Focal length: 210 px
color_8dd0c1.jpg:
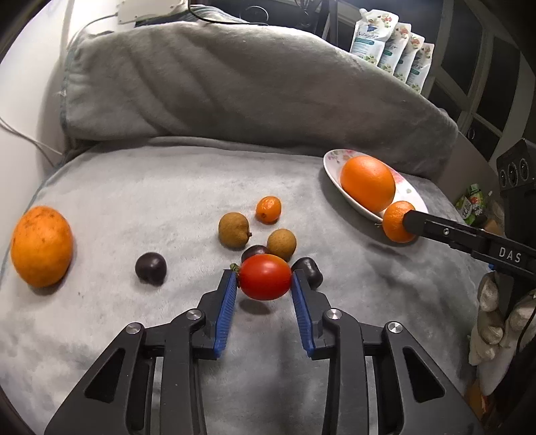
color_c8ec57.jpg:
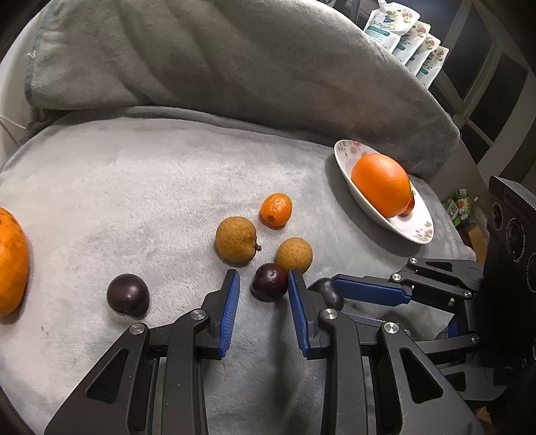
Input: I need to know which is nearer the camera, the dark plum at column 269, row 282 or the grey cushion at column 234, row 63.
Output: dark plum
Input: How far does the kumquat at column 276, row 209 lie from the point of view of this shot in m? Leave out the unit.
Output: 0.151
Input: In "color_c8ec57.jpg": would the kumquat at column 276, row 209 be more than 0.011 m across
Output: Yes.
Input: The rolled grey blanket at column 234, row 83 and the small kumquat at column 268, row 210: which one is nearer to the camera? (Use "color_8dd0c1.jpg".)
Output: small kumquat
